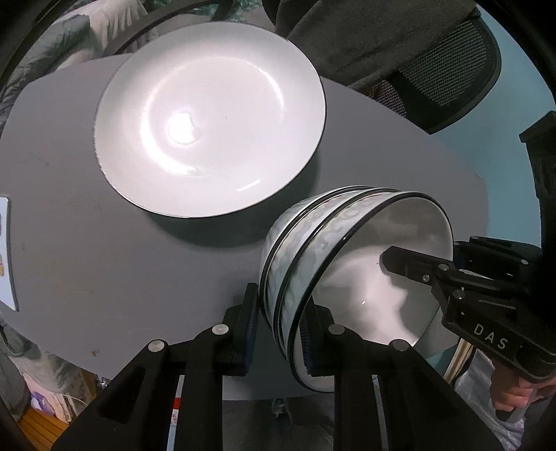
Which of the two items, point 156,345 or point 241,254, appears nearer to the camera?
point 156,345

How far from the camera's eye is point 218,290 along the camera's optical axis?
0.574 feet

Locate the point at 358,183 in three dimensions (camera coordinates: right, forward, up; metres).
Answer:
(0.083, 0.204, 0.053)

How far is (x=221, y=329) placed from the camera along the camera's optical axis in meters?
0.076

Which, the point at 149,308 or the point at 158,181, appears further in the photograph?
the point at 149,308

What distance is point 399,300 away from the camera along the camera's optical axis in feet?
0.437

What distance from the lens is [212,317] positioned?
17.5 centimetres

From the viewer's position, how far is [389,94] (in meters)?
0.306

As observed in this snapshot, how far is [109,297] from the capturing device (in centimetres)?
14.6

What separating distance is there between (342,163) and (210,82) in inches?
5.87

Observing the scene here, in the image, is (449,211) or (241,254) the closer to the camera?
(241,254)

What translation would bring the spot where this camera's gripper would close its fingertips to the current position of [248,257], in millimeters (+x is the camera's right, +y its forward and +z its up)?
(-24, 49, 15)

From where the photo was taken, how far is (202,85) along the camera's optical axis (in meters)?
0.147

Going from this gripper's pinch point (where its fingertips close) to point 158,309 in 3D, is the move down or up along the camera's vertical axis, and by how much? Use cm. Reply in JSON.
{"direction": "down", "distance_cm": 3.3}

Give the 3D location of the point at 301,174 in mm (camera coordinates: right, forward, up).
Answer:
(21, 187, 54)

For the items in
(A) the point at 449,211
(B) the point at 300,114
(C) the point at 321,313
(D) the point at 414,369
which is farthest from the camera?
(A) the point at 449,211

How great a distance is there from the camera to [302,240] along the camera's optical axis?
0.297 feet

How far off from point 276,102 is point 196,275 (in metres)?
0.164

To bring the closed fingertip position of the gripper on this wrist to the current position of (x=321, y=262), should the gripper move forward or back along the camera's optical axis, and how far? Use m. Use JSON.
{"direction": "back", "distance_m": 0.056}

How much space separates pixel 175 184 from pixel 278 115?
4.03 inches

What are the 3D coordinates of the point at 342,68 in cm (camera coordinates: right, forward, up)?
(12.4, 30.2, 31.7)

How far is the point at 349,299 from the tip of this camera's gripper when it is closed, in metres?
0.062

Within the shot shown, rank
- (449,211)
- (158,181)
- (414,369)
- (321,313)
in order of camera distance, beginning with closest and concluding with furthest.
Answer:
(414,369)
(321,313)
(158,181)
(449,211)

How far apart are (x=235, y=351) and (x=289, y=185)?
0.147 metres

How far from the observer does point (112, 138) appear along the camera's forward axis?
112 mm

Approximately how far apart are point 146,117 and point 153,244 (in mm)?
109

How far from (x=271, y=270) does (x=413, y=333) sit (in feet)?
0.368
